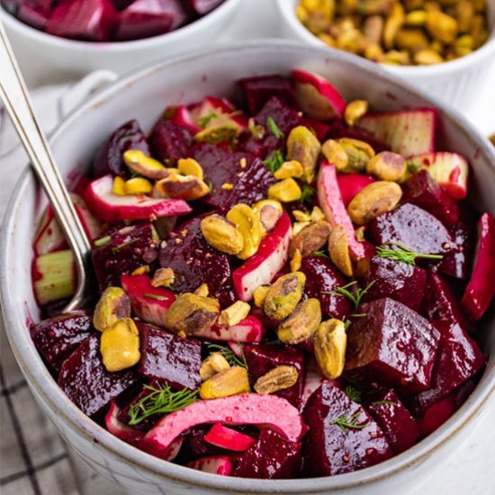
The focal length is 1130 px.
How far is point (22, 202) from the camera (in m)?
0.39
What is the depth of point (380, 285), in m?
0.37
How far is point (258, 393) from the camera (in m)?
0.35
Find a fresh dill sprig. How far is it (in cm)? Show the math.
Location: (160, 402)
Endpoints: (129, 412), (198, 390)
Apparent size = sqrt((198 - 129)^2 + (412 - 390)^2) = 72 px
Actual size ≈ 2.3 cm
Distance from the camera = focal length * actual size / apparent size = 1130 * 2.3 / 72 = 36.1 cm
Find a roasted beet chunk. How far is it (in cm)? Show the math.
Location: (392, 346)
Endpoints: (357, 319), (430, 373)
Apparent size = sqrt((430 - 357)^2 + (373 - 319)^2) = 91 px
Actual size ≈ 2.8 cm
Distance from the camera = focal length * actual size / apparent size = 1130 * 2.8 / 91 = 34.8 cm
